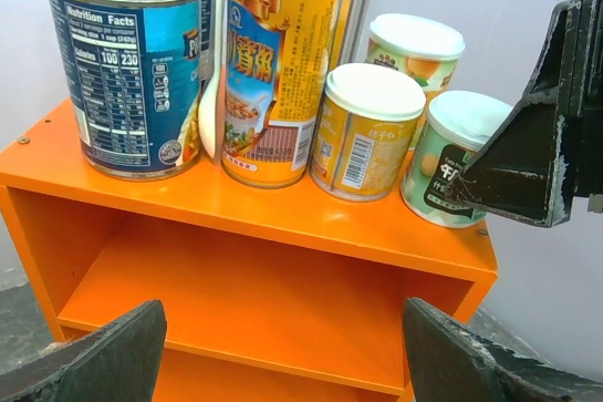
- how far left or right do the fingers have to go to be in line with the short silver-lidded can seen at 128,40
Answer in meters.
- left: 0.082 m
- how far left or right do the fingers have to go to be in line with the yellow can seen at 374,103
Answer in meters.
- right: 0.055 m
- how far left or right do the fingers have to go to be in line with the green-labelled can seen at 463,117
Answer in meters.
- right: 0.113 m
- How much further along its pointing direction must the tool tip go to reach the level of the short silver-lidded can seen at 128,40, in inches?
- approximately 6.1 in
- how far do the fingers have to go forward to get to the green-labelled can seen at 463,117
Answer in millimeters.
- approximately 156 mm
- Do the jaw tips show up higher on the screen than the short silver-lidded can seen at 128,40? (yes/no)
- no
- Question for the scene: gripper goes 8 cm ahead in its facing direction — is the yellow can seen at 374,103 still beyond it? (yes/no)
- yes
